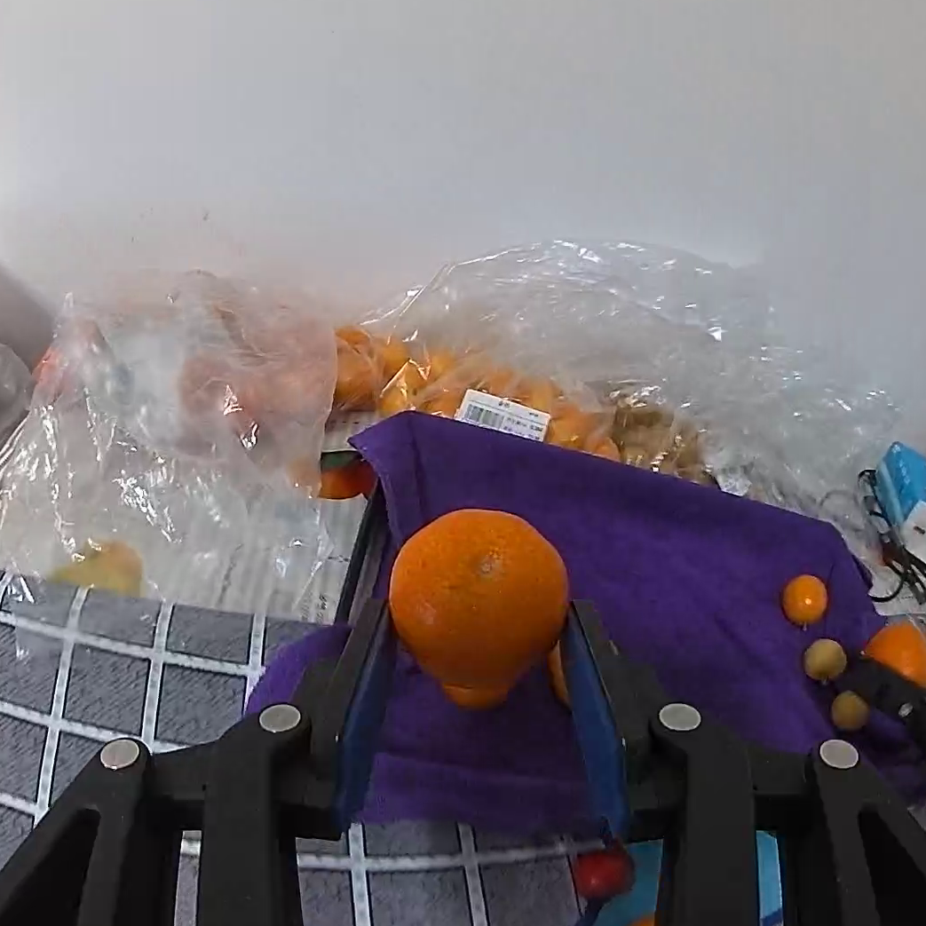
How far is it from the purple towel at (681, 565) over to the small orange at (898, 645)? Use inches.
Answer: 5.9 inches
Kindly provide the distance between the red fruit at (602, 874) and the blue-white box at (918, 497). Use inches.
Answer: 18.7 inches
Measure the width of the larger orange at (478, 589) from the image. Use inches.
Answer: 1.5 inches
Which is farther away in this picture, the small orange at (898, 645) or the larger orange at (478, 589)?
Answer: the small orange
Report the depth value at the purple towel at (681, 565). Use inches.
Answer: 12.5 inches
